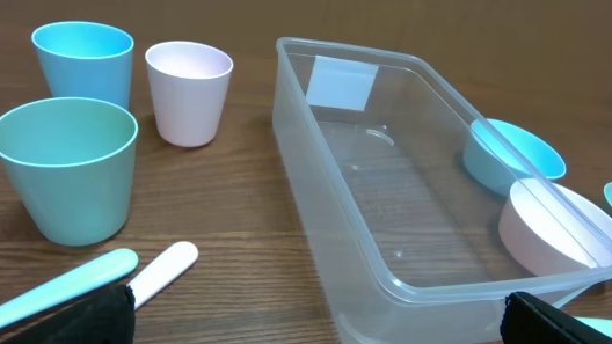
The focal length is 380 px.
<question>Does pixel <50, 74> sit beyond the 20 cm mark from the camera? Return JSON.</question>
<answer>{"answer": true}</answer>
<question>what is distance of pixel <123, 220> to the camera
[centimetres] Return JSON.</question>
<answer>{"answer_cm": 28.5}</answer>
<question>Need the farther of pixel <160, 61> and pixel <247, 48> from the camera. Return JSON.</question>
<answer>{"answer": "pixel <247, 48>"}</answer>
